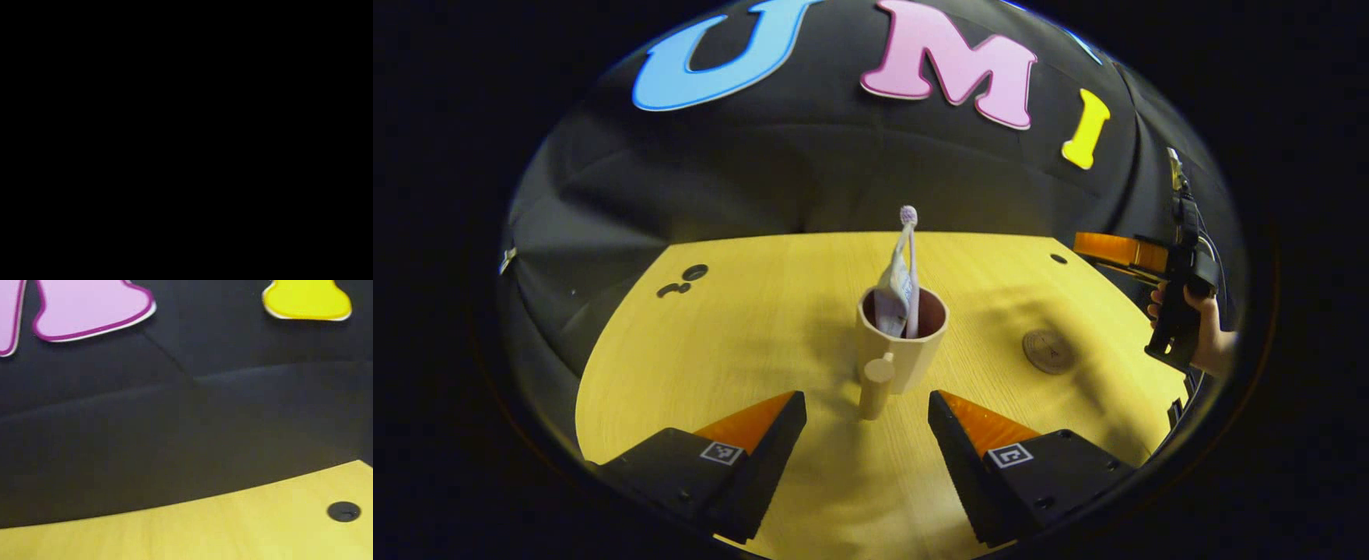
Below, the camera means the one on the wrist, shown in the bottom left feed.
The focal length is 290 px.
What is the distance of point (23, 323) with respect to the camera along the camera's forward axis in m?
0.296

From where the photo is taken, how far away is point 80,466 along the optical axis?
385 millimetres

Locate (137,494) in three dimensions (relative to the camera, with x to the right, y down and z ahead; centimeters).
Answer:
(-7.4, 13.0, 42.0)

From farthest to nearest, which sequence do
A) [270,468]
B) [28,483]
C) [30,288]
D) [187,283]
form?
[270,468], [28,483], [187,283], [30,288]

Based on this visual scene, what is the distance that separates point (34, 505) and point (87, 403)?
220mm

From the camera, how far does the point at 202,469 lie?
42.4 cm

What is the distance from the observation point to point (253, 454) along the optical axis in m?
0.432

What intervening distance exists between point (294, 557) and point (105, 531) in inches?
10.77

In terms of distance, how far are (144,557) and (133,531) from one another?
6.6 cm

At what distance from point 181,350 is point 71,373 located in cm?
14.4

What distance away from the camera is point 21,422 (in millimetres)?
339

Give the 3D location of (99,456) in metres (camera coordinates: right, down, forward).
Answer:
(-0.121, 0.058, 0.384)

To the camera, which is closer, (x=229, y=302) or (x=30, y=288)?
(x=30, y=288)

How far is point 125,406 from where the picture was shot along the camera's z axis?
36.6 centimetres

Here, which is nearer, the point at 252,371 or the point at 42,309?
the point at 42,309

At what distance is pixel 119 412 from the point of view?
1.205ft

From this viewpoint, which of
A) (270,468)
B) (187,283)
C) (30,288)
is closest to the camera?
(30,288)

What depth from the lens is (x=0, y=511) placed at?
0.386m

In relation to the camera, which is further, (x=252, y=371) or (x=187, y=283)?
(x=252, y=371)

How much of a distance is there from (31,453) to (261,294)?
16.48 inches

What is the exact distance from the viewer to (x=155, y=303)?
33.2 cm

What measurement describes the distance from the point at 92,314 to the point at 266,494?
1.255 ft

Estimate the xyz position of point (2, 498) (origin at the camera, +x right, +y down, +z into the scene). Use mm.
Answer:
(-295, 142, 376)
